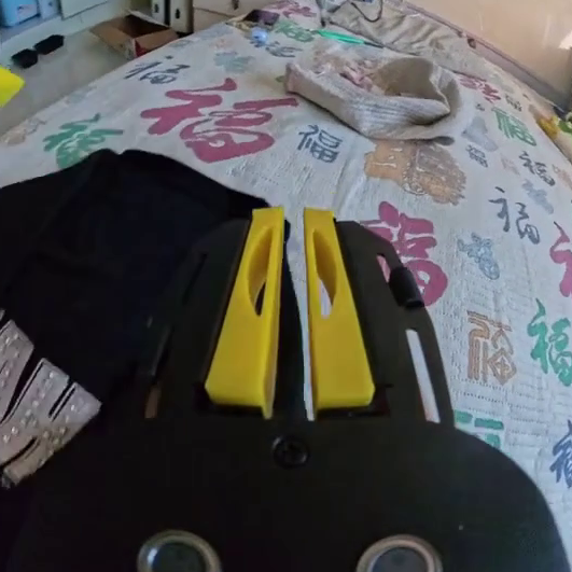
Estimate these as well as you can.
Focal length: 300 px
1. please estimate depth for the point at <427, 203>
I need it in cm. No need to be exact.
Roughly 38 cm.
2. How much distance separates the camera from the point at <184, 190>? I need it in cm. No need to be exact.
Roughly 30 cm.
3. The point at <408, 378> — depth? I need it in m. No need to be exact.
Roughly 0.07 m.
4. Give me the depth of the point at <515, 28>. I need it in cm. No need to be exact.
Roughly 83 cm.
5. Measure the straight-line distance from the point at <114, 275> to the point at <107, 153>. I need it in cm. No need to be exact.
Roughly 16 cm.
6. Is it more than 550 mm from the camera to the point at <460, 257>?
No.
